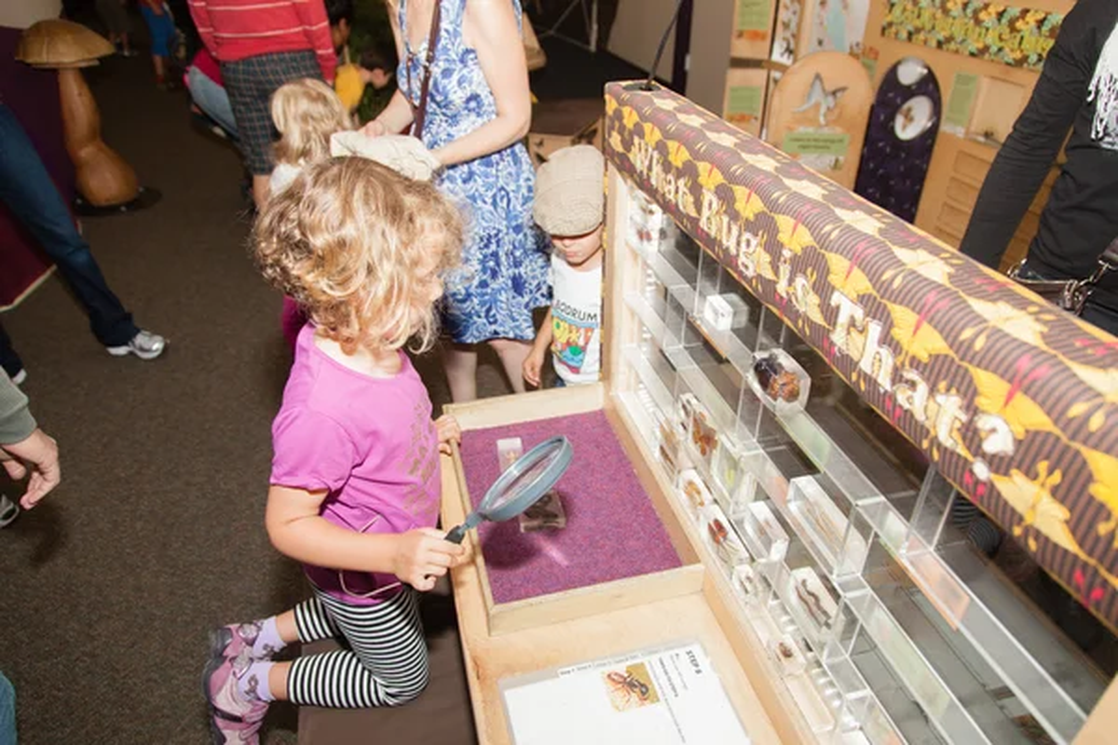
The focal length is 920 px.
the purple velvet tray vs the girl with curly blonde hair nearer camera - the girl with curly blonde hair
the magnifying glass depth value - 1.31 meters
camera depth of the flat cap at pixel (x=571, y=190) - 1.77 meters
